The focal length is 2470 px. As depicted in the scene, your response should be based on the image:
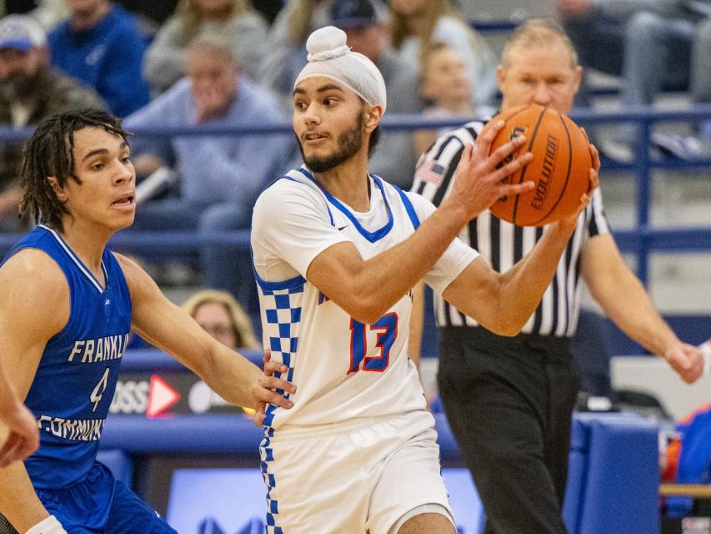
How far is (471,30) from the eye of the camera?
17722mm

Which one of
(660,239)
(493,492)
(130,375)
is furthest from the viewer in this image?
(660,239)

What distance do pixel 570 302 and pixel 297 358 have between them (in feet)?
7.04

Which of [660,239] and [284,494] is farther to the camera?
[660,239]

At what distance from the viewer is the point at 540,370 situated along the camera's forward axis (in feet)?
29.2

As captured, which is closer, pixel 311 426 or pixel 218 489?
pixel 311 426

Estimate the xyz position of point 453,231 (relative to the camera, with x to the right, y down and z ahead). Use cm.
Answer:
(26, -9, 660)

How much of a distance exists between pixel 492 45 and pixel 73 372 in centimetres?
1499

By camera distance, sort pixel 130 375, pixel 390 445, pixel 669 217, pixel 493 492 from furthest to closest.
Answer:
pixel 669 217 > pixel 130 375 > pixel 493 492 > pixel 390 445

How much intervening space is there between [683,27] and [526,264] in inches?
423

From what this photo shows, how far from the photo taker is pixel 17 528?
685 centimetres

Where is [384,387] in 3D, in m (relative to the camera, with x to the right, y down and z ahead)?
(0.09, 0.35, 7.26)

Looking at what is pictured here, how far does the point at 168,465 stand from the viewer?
1004 cm

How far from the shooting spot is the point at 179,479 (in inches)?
395

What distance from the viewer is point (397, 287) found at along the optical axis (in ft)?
22.0

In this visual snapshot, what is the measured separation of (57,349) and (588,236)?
9.91ft

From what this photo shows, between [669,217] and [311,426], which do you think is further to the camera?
[669,217]

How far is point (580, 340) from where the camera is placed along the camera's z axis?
42.8 ft

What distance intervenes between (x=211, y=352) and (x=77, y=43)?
1013 centimetres

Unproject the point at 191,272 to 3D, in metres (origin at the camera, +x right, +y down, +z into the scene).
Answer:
(-1.15, 0.04, 17.35)

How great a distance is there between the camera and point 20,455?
5871 mm

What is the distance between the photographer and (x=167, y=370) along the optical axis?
10835 mm

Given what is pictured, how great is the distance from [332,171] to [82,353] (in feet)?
3.07
